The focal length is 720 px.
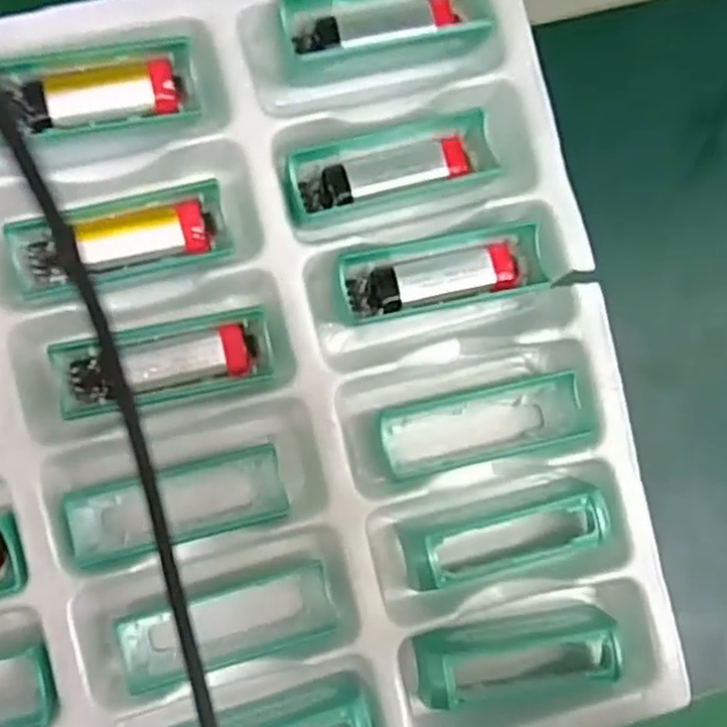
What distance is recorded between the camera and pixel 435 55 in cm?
29.8

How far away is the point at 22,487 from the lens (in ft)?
0.805

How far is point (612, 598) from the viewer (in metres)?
0.301

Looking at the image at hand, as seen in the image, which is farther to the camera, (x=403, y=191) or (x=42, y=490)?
(x=403, y=191)

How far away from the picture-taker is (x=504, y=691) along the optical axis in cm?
28.3

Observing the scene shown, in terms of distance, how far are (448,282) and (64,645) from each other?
0.198 metres

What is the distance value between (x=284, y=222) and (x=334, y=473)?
3.82 inches

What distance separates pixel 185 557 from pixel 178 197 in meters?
0.136

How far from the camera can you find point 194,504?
0.899ft

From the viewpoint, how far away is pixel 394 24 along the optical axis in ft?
0.952

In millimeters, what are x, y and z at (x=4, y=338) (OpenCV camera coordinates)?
(-131, -9, 251)

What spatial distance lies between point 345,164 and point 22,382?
147mm

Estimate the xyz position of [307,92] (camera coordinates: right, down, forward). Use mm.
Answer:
(-24, -110, 298)

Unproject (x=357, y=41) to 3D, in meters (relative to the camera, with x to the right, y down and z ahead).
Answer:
(-0.003, -0.124, 0.288)

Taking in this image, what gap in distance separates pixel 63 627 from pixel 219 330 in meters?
0.122

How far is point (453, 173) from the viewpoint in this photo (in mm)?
289

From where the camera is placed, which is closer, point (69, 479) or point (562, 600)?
point (69, 479)

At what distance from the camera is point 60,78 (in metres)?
0.263

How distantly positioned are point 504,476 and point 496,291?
0.245 feet

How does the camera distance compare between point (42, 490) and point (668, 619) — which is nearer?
point (42, 490)

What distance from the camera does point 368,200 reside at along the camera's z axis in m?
0.282
